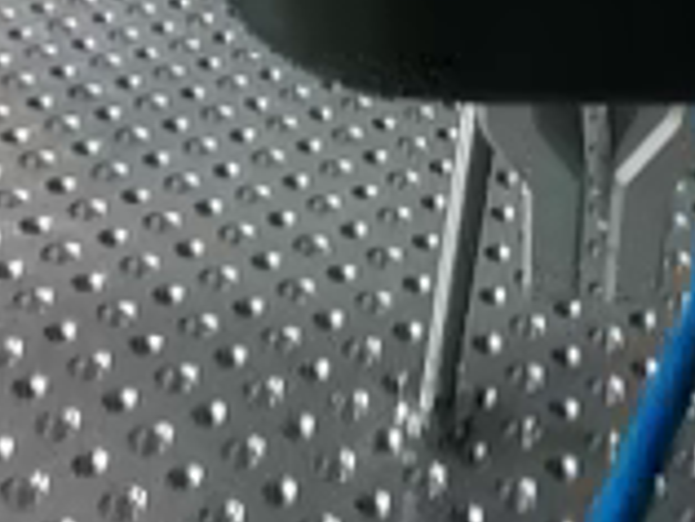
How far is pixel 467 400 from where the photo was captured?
316mm

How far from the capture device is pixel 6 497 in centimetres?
28.5

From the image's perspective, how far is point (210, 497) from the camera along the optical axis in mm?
286

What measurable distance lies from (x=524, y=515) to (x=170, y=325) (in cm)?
9.9

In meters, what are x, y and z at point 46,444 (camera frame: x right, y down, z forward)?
(-0.063, 0.039, 0.296)

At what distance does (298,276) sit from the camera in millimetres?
350

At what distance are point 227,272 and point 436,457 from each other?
0.082 meters

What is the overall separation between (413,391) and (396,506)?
36 mm

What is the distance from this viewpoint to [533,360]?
329mm

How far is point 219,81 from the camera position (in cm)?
43.1

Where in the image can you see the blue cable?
(648,404)

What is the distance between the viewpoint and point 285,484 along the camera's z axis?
29.1 centimetres

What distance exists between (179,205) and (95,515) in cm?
11.2

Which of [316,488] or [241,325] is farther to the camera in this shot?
[241,325]

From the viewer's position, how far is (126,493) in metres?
0.287

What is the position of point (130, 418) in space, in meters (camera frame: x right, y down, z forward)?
(-0.047, 0.034, 0.304)
